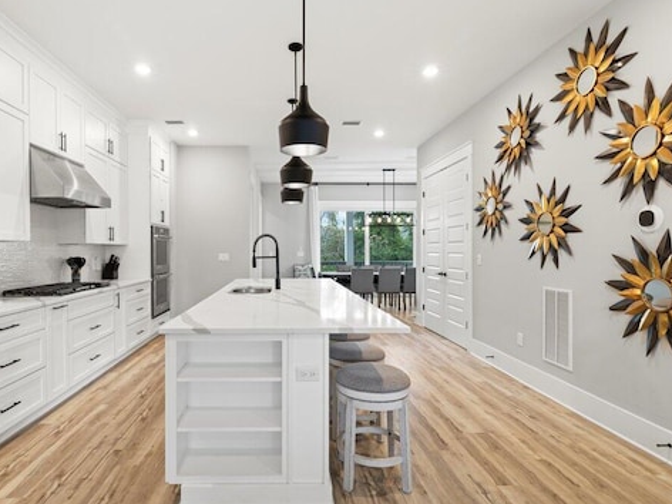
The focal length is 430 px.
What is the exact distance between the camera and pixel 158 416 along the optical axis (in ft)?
9.56

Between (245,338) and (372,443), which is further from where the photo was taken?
(372,443)

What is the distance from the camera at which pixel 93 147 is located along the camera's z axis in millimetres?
4082

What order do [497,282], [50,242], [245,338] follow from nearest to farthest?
[245,338]
[50,242]
[497,282]

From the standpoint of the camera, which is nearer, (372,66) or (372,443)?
(372,443)

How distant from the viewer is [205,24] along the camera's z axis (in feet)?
9.62

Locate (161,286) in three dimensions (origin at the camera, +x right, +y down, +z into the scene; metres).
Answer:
(-2.31, 0.46, 5.43)

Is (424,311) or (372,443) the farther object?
(424,311)

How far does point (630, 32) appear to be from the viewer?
111 inches

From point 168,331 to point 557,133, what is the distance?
321cm

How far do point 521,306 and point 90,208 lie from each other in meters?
4.17

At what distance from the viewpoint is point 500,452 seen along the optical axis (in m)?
2.62

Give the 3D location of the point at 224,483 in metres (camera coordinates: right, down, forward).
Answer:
(-0.51, 1.04, 1.91)

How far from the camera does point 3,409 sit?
237 centimetres

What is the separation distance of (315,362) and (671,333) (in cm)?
200

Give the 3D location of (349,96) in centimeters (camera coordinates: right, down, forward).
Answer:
(12, -165, 452)

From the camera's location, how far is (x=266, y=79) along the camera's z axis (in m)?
3.95

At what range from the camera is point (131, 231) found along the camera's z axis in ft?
16.4

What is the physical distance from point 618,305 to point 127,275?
478 cm

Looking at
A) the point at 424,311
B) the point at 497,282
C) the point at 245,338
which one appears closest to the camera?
the point at 245,338

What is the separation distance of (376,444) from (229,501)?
1.01 m

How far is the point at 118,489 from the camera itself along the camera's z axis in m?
2.03

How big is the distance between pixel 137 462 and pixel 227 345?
3.02 feet
